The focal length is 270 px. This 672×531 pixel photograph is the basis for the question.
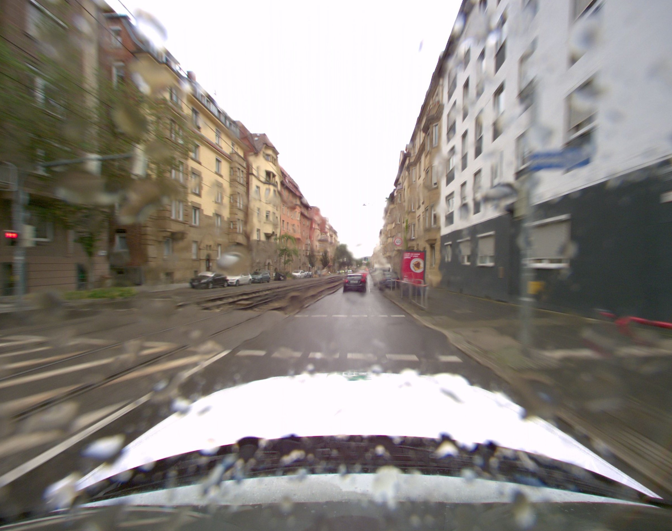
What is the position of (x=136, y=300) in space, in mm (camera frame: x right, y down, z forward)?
(-10933, 1927, 15293)

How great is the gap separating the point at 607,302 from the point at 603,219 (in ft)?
6.40

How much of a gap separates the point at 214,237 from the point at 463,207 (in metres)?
26.1

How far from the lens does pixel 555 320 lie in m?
6.44

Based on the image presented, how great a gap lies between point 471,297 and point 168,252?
2475 centimetres

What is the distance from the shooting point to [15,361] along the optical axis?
14.8 feet

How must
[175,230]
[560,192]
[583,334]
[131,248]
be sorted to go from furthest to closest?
1. [175,230]
2. [131,248]
3. [560,192]
4. [583,334]

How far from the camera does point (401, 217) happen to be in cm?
4485

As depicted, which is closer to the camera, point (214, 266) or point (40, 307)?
point (40, 307)

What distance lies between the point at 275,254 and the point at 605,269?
50.1 meters

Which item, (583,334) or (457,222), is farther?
(457,222)

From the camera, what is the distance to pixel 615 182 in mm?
5958

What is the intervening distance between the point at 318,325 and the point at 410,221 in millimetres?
28124

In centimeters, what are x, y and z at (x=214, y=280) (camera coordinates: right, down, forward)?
(-980, 118, 2240)

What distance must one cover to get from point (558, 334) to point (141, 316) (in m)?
11.0

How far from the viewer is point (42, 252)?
49.6ft

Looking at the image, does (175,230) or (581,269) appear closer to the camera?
(581,269)

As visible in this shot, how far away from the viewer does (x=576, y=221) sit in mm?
7136

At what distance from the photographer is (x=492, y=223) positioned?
39.7 feet

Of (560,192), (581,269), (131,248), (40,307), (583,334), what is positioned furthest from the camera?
(131,248)

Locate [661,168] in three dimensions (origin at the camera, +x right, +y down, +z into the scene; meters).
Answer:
(6.25, -1.83, 5.05)

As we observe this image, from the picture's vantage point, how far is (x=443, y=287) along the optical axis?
65.7 feet

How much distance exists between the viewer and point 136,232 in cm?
2211
